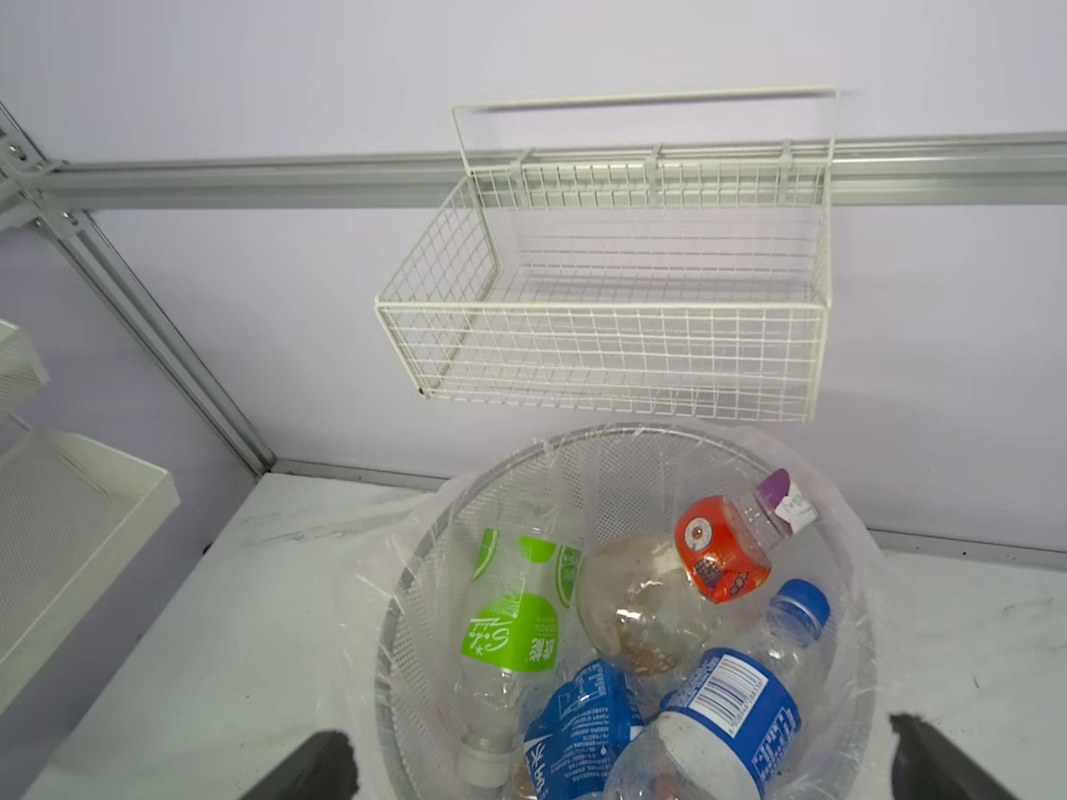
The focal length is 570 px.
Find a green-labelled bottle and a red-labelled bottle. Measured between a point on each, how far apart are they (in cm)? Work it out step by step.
Green-labelled bottle: at (515, 624), depth ≈ 33.5 cm
Red-labelled bottle: at (720, 551), depth ≈ 31.1 cm
Offset in the image plane ≈ 12.6 cm
Depth offset = 33.5 − 31.1 = 2.4 cm
Straight-line distance = √(offset in the image plane² + depth offset²) = √(12.6² + 2.4²) = 12.8 cm
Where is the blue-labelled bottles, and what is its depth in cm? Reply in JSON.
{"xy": [576, 737], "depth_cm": 31.9}
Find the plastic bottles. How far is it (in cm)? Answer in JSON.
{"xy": [725, 720], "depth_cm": 25.8}
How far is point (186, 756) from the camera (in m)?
0.565
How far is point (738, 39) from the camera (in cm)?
35.4
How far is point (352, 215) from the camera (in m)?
0.516
